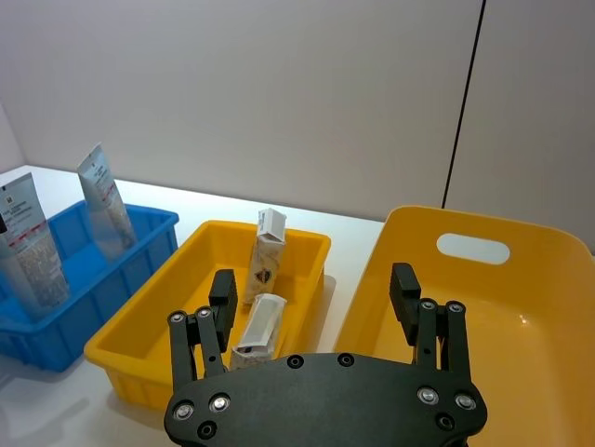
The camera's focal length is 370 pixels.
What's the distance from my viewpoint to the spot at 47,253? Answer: Approx. 39.3 cm.
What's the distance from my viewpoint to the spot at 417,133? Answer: Approx. 55.2 cm.
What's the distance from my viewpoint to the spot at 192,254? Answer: Approx. 47.4 cm.
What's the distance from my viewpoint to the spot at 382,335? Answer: Approx. 43.0 cm.
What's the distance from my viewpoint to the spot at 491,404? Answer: Approx. 35.2 cm.
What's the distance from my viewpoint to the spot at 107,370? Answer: Approx. 31.2 cm.
